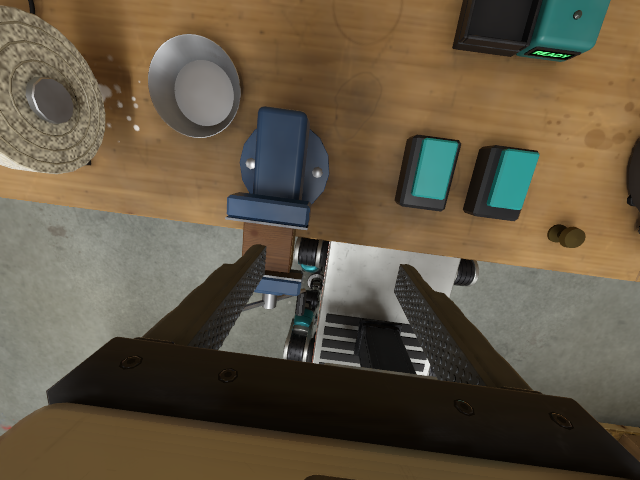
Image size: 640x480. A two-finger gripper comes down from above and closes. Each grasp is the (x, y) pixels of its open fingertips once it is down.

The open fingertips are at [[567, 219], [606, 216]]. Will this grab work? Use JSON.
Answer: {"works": false, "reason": "finger_hits_object"}

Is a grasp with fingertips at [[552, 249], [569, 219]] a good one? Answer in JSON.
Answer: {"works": true}

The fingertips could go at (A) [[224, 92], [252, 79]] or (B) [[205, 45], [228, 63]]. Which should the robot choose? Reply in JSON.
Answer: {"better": "A", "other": "too_narrow"}

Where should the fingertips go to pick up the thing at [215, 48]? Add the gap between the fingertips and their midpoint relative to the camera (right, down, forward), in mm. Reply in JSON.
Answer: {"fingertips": [[212, 67], [222, 40]], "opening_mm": 41, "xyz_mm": [-158, -285, 415]}

